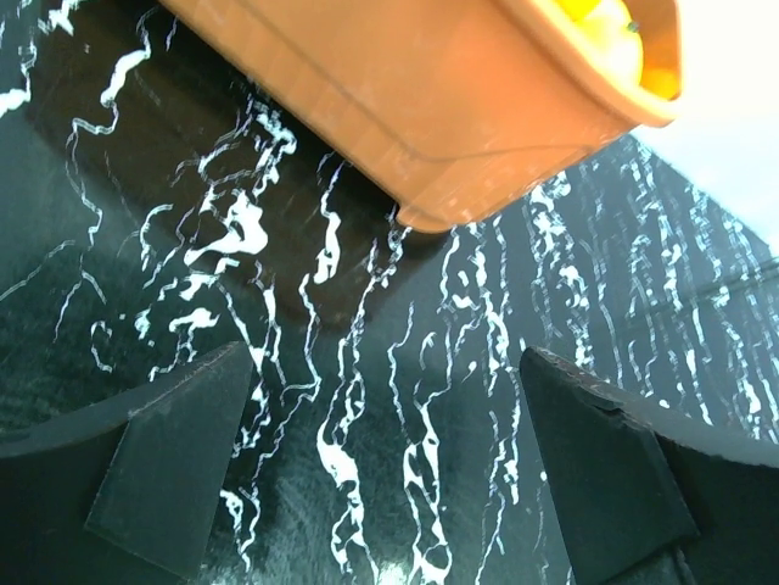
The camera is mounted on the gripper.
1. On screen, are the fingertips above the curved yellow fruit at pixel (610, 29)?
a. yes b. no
b
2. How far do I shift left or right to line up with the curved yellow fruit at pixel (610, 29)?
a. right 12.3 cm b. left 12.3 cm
a
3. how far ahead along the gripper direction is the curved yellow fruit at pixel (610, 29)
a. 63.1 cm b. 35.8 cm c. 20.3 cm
c
